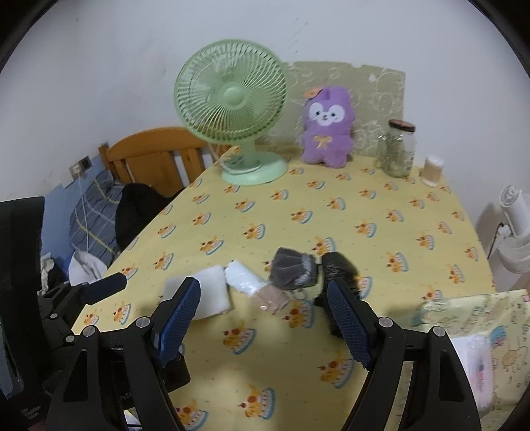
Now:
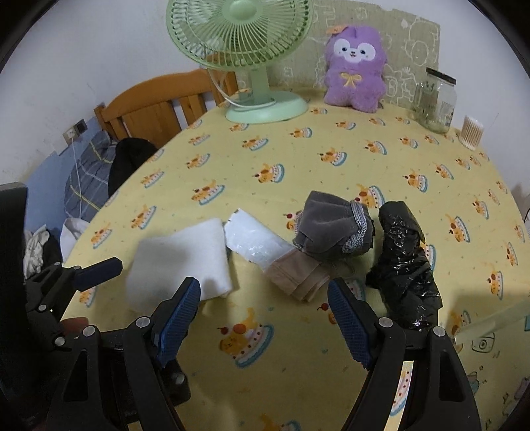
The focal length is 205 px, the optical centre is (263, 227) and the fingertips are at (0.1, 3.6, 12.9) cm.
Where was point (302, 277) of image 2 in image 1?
[272, 300]
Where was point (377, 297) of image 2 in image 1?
[322, 312]
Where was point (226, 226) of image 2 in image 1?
[226, 270]
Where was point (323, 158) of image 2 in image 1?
[294, 218]
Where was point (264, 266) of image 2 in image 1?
[249, 294]
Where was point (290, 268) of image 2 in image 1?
[265, 295]
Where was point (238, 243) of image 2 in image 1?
[234, 281]
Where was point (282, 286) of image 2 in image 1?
[260, 306]
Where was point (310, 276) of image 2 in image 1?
[276, 299]
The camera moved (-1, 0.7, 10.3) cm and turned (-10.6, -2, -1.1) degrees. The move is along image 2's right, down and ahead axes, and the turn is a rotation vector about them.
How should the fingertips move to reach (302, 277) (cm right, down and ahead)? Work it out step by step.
Match in image 1: (272, 300)
Lens distortion: too large to triangulate
Depth ≈ 13.7 cm
Right of the camera ≈ 2.7 cm
Down from the camera ≈ 3.5 cm
Offset = (right, down, depth) − fingertips = (2.7, 3.5, 13.7) − (0.1, 3.6, 12.9) = (2.6, -0.1, 0.8) cm
Is that point where the fingertips would close? maybe
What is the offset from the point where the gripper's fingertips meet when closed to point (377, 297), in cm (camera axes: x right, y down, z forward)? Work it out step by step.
Match in image 1: (322, 312)
Lens distortion: too large to triangulate
Depth ≈ 12.9 cm
Right of the camera ≈ 8.5 cm
Down from the camera ≈ 5.2 cm
Offset = (right, down, depth) − fingertips = (8.5, 5.2, 12.9) − (0.1, 3.6, 12.9) = (8.4, 1.6, 0.0) cm
Is that point where the fingertips would close? no
